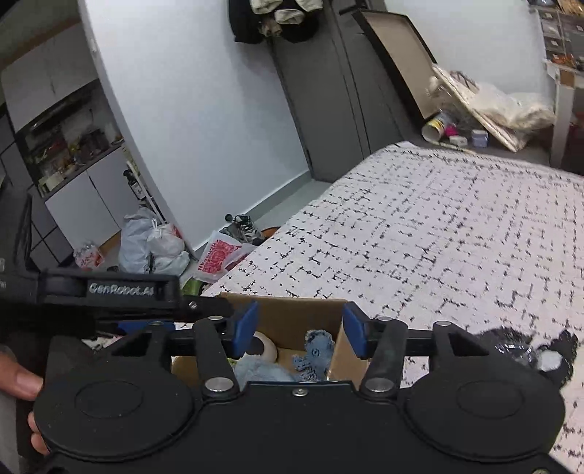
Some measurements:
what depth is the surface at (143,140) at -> 108.1 cm.
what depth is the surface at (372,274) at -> 36.8 cm.
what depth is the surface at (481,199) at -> 40.7 cm.
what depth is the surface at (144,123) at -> 105.6 cm.
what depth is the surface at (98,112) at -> 195.3 cm.
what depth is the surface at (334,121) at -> 143.2 cm.
